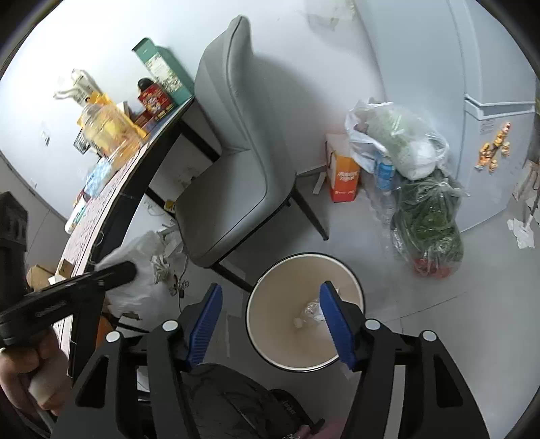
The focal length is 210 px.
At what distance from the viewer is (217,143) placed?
2.814 feet

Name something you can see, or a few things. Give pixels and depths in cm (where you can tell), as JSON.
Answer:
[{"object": "fridge", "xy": [486, 135]}, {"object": "white tissue", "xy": [161, 269]}, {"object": "trash bin", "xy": [280, 338], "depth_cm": 47.4}, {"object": "orange carton", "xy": [344, 176], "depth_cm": 82.2}, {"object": "grey chair", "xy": [236, 176], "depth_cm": 68.7}]

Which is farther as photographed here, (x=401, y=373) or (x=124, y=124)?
(x=401, y=373)

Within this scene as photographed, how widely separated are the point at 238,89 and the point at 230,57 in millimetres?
82

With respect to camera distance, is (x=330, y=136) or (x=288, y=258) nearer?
(x=288, y=258)

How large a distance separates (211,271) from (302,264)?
0.813 m

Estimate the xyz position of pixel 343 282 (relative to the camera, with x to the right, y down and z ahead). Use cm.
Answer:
(14.9, 10.3, 39.7)

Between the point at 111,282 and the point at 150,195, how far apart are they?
1.133m

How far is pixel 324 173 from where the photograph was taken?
1.043 m

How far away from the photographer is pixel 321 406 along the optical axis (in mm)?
540

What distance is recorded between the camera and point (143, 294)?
161mm

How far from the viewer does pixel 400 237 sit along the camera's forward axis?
0.648 m

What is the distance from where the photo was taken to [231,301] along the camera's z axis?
967mm

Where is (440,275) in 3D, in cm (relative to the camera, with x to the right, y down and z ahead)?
(60.9, 15.7, 54.3)

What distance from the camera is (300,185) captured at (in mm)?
1128

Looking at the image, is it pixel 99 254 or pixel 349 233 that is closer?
pixel 99 254

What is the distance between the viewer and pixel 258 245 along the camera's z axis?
41.18 inches

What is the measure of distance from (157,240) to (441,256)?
28.89 inches
